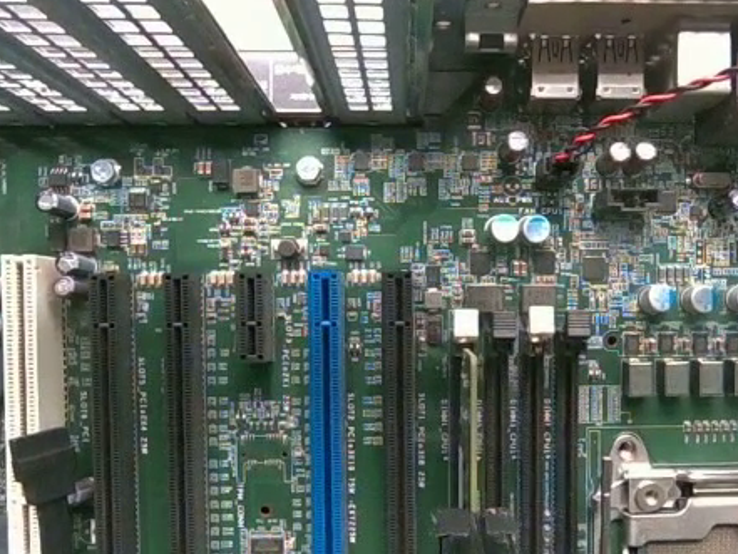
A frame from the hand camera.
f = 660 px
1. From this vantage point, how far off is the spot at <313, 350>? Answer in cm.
about 18.7 centimetres
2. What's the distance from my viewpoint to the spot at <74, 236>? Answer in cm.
about 19.8 centimetres
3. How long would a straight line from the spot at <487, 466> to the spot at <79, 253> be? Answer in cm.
about 13.3 centimetres
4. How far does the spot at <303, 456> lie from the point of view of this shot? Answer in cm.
about 19.3 centimetres
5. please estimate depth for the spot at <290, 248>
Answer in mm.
about 195 millimetres
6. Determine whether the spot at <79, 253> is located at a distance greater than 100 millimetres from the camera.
yep
